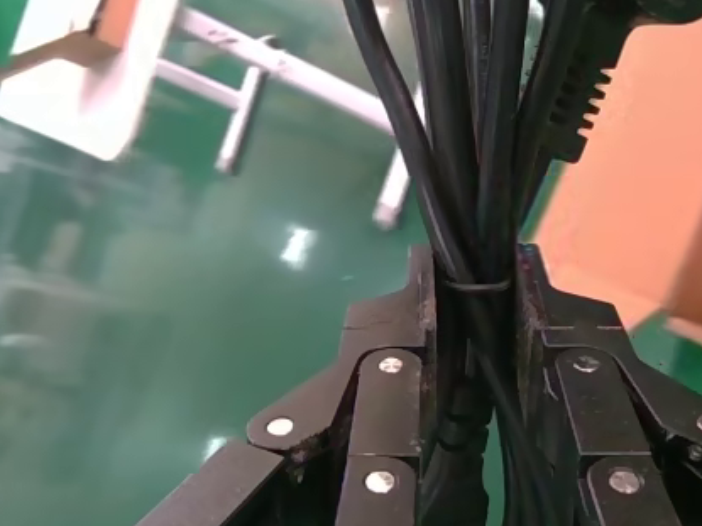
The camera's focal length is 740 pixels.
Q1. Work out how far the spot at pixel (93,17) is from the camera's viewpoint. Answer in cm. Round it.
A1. 117

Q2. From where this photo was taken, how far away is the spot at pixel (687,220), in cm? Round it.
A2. 36

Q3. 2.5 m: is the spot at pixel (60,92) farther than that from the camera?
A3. No.

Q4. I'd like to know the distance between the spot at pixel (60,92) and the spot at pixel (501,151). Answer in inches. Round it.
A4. 55

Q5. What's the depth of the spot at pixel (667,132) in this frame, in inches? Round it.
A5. 16

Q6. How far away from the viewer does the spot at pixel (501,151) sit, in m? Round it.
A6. 0.14

